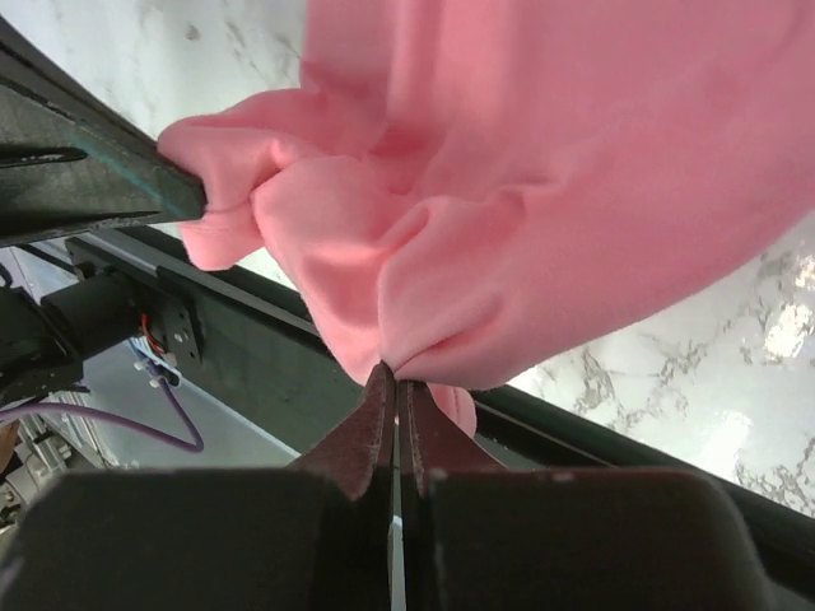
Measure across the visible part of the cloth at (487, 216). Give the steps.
Physical size ≈ 18.5 cm
Edge pixels: (204, 216), (801, 216)
Apparent size = 801 − 204 = 597 px
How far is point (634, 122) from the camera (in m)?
0.155
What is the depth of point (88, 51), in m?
0.327
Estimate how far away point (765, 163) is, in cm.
14.1
